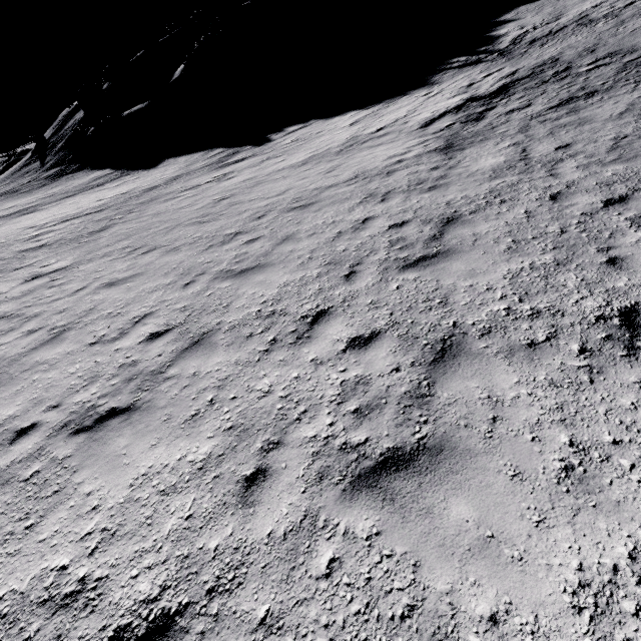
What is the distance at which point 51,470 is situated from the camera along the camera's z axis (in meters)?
4.14

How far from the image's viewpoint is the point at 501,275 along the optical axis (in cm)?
520

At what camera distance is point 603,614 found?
6.72ft

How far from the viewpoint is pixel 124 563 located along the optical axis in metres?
2.96

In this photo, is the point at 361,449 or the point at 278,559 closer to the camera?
the point at 278,559

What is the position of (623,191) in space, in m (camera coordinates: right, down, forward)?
(6.00, -2.55, 6.35)

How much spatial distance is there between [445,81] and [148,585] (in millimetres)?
26813

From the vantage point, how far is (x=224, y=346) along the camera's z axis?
5.44 metres

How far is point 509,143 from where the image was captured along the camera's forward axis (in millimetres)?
10578

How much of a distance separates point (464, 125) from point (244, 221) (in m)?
10.5

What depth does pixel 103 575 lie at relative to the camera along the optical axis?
292cm

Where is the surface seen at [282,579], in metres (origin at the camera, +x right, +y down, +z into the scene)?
(-0.30, 2.08, 2.58)

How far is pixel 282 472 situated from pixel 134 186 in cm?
2835

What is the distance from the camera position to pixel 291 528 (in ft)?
9.43

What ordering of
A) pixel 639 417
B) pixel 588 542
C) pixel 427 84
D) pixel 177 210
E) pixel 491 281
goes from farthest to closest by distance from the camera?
pixel 427 84 → pixel 177 210 → pixel 491 281 → pixel 639 417 → pixel 588 542

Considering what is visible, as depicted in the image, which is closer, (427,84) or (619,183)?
(619,183)

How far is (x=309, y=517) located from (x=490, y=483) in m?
1.63

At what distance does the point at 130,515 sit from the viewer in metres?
3.34

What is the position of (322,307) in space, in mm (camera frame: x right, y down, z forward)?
(27, -221, 5668)

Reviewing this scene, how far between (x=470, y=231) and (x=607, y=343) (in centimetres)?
356

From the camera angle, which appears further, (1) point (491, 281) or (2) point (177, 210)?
(2) point (177, 210)

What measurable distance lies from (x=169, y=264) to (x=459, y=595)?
9507 millimetres

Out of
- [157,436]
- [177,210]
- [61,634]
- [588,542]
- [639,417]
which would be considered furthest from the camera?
[177,210]
